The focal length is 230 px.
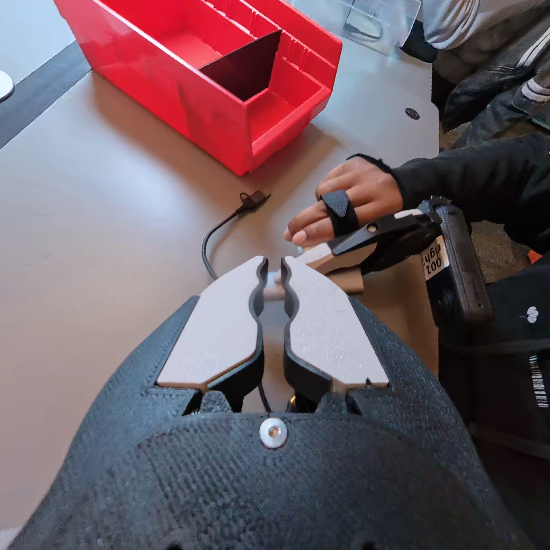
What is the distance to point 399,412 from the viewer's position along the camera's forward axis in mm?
57

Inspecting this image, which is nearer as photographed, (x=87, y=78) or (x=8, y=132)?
(x=8, y=132)

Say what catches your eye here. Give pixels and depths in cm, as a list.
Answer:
- black connector [254, 198]: 29.8 cm
- red bin [149, 74]: 26.0 cm

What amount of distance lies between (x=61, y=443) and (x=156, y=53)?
1.179 feet

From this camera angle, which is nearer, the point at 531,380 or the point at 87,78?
the point at 531,380

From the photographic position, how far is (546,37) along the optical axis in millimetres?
571

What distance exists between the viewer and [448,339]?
294 mm

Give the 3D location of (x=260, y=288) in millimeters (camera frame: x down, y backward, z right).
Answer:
(6, -101, -6)

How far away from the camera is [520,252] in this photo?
153.9 cm

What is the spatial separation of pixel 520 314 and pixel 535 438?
0.12 meters

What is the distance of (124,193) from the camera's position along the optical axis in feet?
0.89

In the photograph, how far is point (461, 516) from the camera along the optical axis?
4.0 centimetres

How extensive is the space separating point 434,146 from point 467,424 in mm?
475

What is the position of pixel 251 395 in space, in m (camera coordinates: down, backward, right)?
(0.118, -0.226, -0.023)

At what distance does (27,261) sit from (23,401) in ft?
0.41

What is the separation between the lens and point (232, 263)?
10.64 inches

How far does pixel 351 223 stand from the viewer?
19.3 cm

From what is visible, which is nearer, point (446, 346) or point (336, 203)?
point (336, 203)
